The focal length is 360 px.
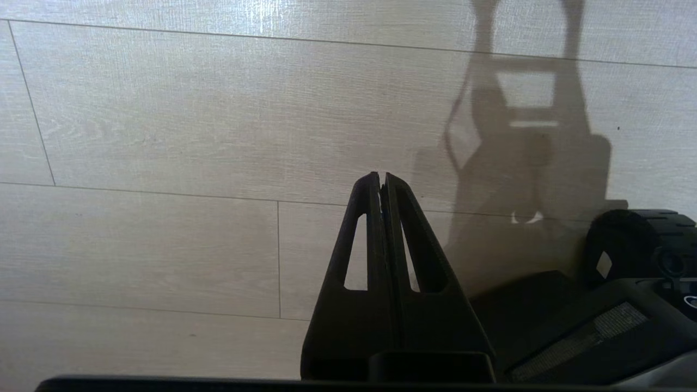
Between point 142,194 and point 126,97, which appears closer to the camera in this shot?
point 126,97

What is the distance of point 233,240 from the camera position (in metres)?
0.489

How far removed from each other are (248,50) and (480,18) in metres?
0.256

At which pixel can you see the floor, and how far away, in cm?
[163, 135], 43.5 cm

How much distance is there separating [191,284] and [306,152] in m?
0.269

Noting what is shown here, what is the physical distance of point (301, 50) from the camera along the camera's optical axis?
395 mm

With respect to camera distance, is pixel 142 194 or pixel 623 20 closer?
pixel 623 20

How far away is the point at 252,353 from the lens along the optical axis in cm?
57.1

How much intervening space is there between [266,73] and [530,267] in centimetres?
43.6

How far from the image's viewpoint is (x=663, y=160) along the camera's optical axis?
1.434 ft

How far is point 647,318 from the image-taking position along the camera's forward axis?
0.872 feet

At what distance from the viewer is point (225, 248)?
49.4 cm

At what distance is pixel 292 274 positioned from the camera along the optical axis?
1.666 ft

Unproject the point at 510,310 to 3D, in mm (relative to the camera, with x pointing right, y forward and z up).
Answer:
(213, 467, -148)

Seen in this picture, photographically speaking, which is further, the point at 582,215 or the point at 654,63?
the point at 582,215

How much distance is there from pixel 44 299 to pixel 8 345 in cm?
13.4

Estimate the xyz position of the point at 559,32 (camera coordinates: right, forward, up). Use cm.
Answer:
(23.0, 38.4, 18.2)

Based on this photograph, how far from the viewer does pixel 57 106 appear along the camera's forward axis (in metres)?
0.425
